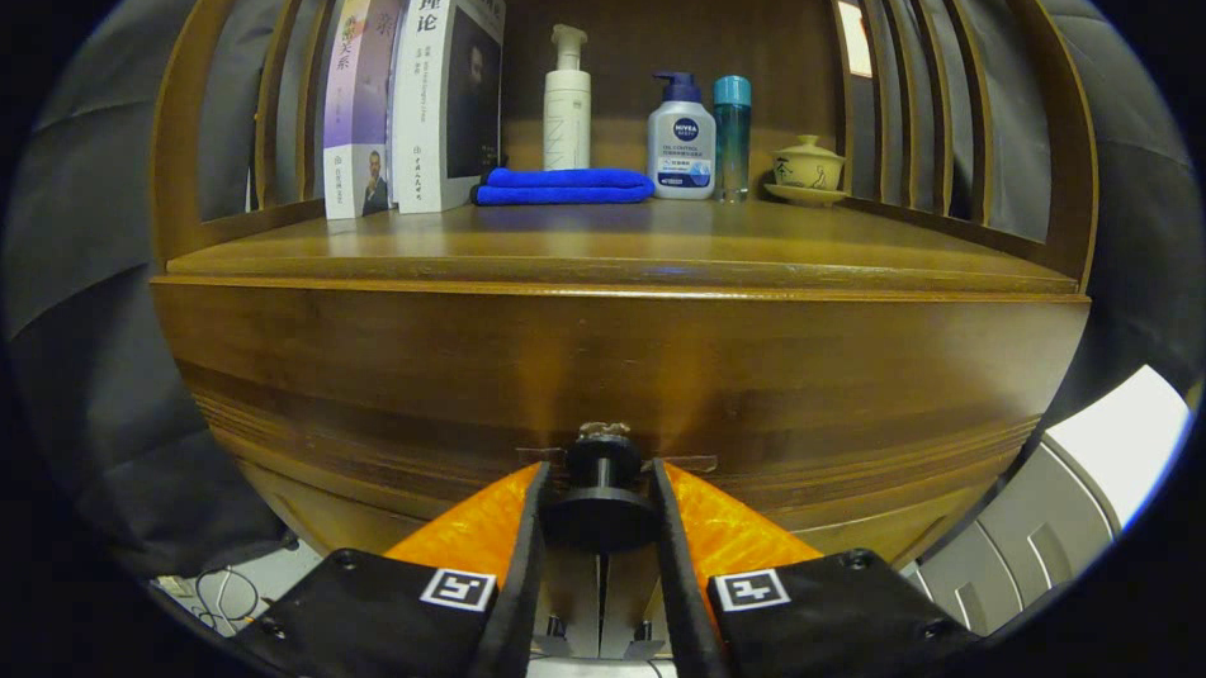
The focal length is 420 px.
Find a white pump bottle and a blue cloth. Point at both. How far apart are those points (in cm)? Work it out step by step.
White pump bottle: pixel (568, 80), depth ≈ 31.7 cm
Blue cloth: pixel (596, 184), depth ≈ 30.0 cm
Gap across the image ≈ 12.8 cm
Depth gap = 31.7 - 30.0 = 1.7 cm
Total distance = √(gap across the image² + depth gap²) = √(12.8² + 1.7²) = 12.9 cm
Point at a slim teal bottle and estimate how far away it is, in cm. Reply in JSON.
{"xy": [732, 89], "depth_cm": 32.0}
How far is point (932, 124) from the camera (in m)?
0.247
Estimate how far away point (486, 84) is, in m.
0.325
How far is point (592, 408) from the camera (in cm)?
14.0
